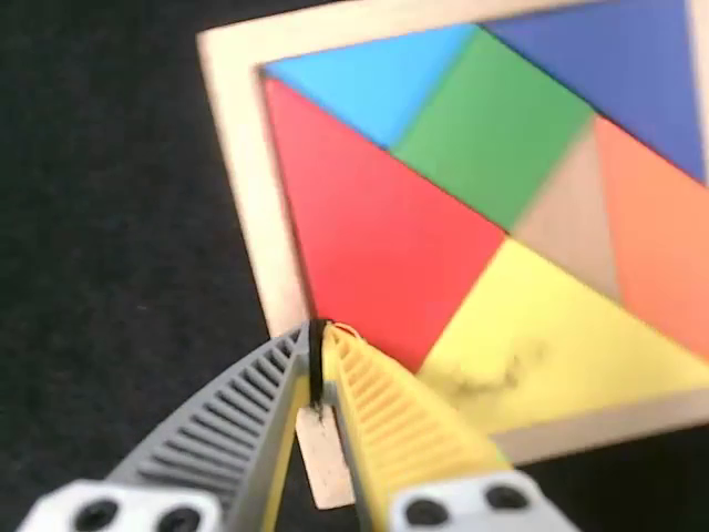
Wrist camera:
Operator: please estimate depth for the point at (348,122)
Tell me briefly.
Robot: The point at (348,122) is at a depth of 119 mm.
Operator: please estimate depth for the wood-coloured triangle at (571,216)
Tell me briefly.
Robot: The wood-coloured triangle at (571,216) is at a depth of 124 mm.
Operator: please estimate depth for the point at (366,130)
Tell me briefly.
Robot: The point at (366,130) is at a depth of 120 mm.
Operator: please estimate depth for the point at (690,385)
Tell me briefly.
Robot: The point at (690,385) is at a depth of 129 mm.
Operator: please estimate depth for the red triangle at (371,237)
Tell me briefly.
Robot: The red triangle at (371,237) is at a depth of 122 mm.
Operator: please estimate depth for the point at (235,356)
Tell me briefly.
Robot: The point at (235,356) is at a depth of 130 mm.
